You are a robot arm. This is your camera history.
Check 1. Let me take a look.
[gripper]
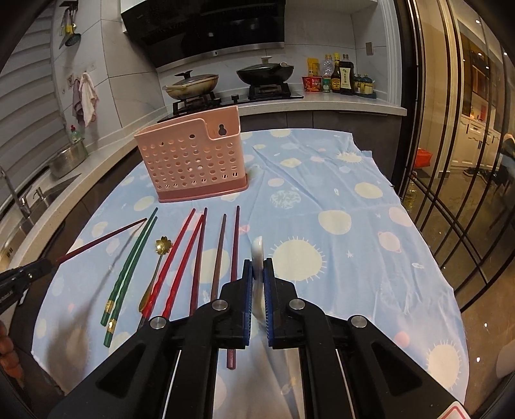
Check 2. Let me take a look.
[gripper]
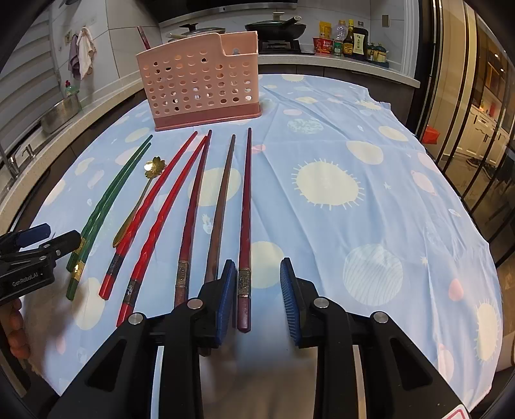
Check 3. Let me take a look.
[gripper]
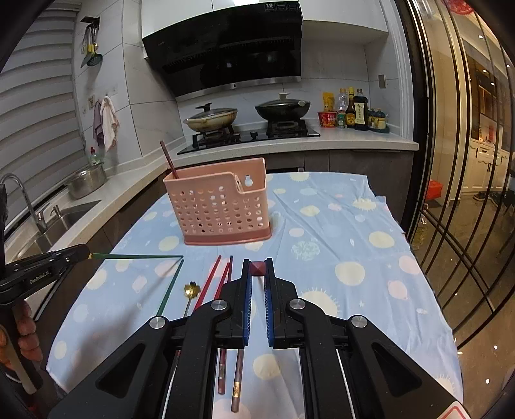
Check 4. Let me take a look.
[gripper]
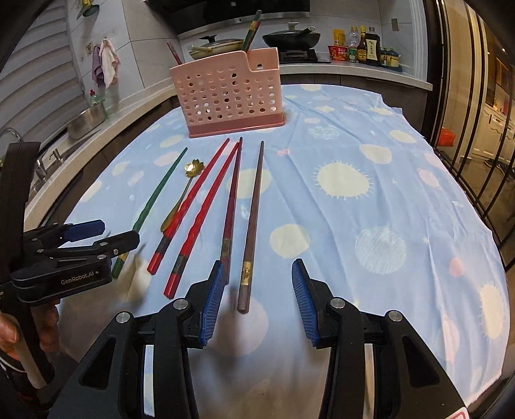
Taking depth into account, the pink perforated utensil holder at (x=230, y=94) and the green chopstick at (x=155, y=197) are 8.0 in apart.
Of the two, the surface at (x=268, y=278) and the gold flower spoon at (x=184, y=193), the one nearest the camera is the surface at (x=268, y=278).
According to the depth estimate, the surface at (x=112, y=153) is 19.6 in from the camera.
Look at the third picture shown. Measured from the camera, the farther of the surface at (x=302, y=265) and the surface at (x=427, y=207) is the surface at (x=427, y=207).
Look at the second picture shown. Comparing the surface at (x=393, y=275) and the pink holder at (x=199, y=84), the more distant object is the pink holder at (x=199, y=84).
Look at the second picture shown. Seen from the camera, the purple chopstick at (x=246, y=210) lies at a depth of 6.3 in.
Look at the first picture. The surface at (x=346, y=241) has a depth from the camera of 9.6 in.
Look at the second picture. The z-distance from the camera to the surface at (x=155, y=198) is 6.9 in.
